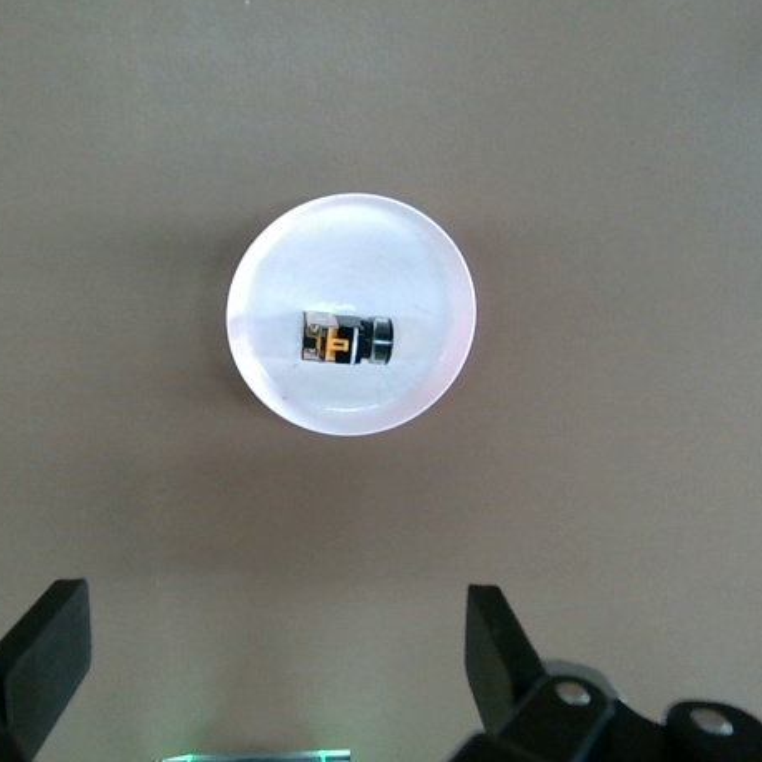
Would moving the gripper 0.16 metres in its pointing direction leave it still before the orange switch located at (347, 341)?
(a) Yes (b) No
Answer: a
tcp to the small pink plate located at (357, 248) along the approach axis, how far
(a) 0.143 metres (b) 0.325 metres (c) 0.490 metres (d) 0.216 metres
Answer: b
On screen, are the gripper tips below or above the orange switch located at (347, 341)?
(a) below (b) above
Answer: a
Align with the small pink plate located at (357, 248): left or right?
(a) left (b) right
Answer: b
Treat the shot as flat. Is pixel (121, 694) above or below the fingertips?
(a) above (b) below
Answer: b
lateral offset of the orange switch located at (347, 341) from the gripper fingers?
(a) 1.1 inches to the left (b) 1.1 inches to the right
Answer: b
